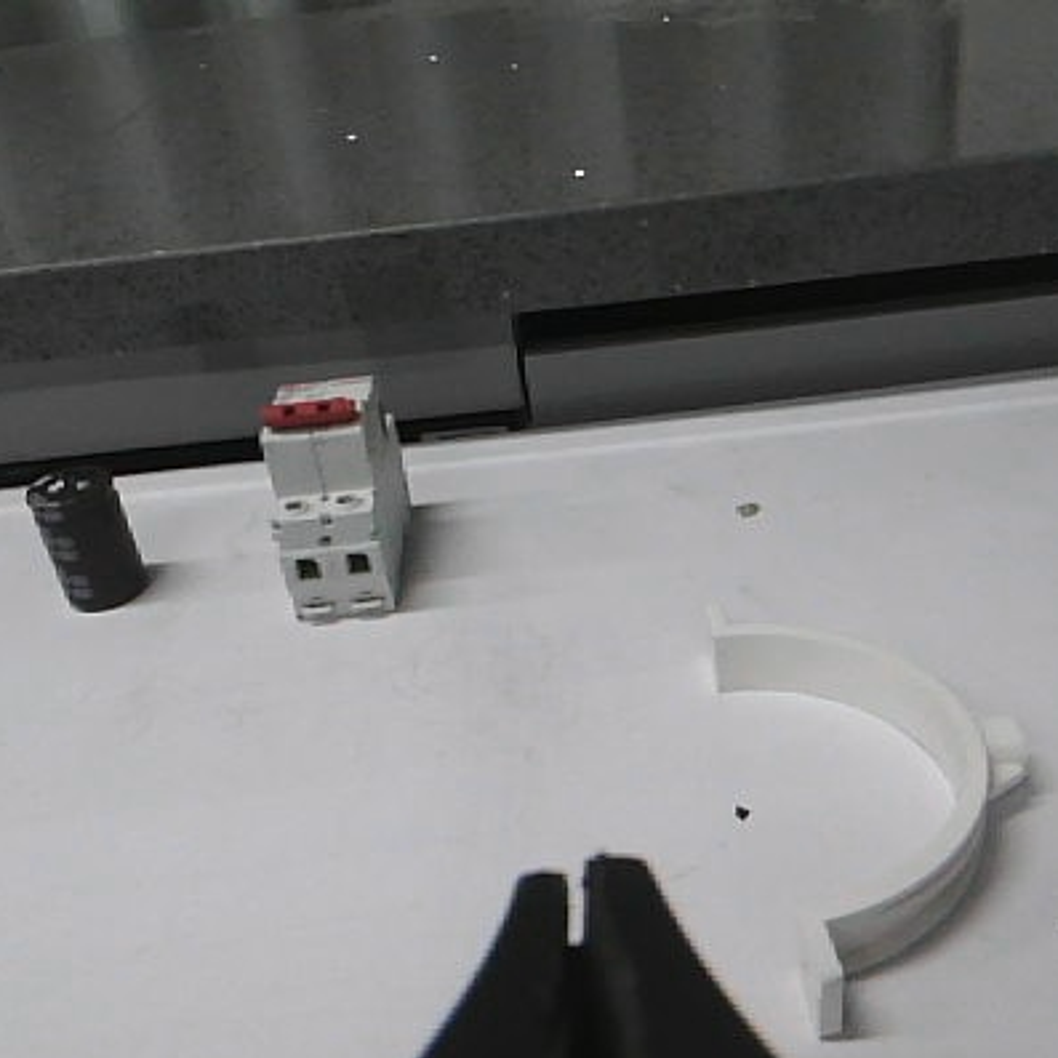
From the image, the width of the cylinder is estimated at 28 mm.
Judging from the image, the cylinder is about 52 mm long.
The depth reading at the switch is 447 mm.
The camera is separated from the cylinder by 471 mm.
